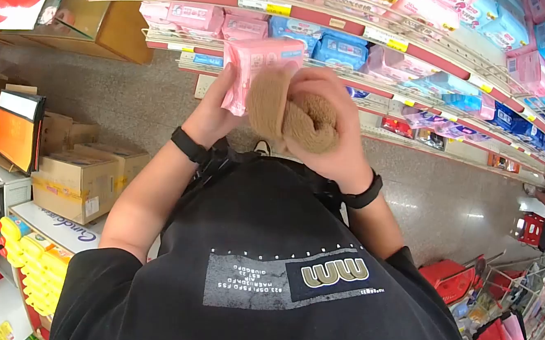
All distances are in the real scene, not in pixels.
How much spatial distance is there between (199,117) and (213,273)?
0.675 feet

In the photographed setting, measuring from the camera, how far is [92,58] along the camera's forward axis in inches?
52.62

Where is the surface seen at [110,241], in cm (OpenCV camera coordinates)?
(-24.0, 11.8, 31.7)

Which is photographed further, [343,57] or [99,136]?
[99,136]

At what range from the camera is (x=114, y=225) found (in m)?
0.327

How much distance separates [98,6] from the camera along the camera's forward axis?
2.668 ft

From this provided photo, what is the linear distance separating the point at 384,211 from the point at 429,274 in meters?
1.752

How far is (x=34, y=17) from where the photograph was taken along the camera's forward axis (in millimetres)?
456

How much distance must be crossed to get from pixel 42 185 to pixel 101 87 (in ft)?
2.768

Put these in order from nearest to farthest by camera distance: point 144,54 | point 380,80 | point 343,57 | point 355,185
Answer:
point 355,185 < point 343,57 < point 380,80 < point 144,54

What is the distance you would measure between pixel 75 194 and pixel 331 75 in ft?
3.557

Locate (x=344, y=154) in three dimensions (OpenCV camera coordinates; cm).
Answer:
(8.1, -1.6, 27.4)

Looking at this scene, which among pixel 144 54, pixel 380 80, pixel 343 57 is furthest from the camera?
pixel 144 54

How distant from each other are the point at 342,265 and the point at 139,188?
0.286 metres

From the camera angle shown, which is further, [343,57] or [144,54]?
[144,54]

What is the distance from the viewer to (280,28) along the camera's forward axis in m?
0.501

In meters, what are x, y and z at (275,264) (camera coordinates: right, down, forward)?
(0.004, 0.094, 0.237)

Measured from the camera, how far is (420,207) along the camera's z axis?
167.5 centimetres

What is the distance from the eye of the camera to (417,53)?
1.111 ft

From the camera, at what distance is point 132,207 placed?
324 mm

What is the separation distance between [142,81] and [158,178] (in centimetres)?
140.5

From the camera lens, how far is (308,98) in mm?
233
